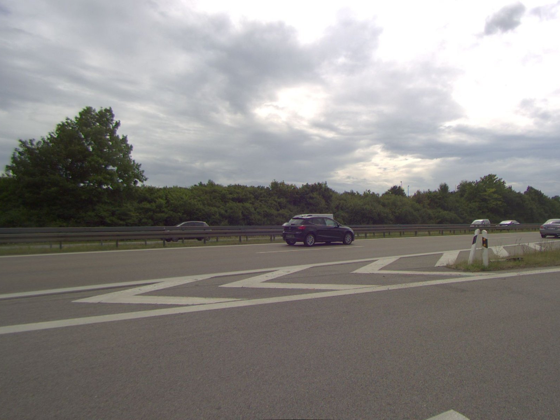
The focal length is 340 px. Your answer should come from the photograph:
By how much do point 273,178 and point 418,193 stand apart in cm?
3411

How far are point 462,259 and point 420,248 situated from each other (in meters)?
4.18

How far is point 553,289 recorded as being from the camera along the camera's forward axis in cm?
653

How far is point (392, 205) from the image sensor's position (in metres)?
58.8

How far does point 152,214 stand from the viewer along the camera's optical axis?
3497 centimetres

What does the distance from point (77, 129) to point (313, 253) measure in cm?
3110

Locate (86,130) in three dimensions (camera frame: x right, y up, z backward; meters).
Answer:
(-17.61, 6.99, -32.72)

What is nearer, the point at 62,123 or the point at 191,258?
the point at 191,258

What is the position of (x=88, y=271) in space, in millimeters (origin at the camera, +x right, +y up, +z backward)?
(-4529, -1407, -8471)

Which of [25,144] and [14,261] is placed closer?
[14,261]

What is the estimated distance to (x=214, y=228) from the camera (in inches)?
700

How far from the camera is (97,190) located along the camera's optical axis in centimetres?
3207

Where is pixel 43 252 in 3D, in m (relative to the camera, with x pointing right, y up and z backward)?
(-8.49, -1.46, -12.95)

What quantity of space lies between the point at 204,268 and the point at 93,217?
27172mm

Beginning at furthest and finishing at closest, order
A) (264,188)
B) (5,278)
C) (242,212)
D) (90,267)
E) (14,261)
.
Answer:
(264,188) > (242,212) > (14,261) > (90,267) > (5,278)

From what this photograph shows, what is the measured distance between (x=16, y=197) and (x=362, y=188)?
5306 cm

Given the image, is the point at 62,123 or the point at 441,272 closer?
the point at 441,272

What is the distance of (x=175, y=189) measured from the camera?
1510 inches

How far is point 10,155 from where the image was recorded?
31748 mm

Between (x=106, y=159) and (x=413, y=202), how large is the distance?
166 feet

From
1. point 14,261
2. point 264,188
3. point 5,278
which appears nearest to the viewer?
point 5,278

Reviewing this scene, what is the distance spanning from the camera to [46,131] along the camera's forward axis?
32738 millimetres

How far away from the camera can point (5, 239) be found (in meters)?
13.1
